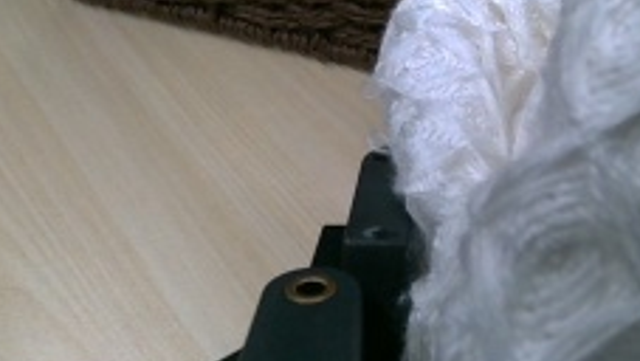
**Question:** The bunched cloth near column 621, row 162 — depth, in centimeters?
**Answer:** 5.4 cm

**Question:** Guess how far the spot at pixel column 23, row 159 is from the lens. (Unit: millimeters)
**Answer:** 236 mm

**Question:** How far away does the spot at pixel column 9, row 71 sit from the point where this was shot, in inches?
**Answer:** 10.5 in

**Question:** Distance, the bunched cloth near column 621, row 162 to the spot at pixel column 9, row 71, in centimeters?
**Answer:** 26.5 cm

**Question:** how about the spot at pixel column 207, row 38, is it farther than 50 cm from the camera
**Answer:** No

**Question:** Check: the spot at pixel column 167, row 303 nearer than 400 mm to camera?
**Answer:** Yes

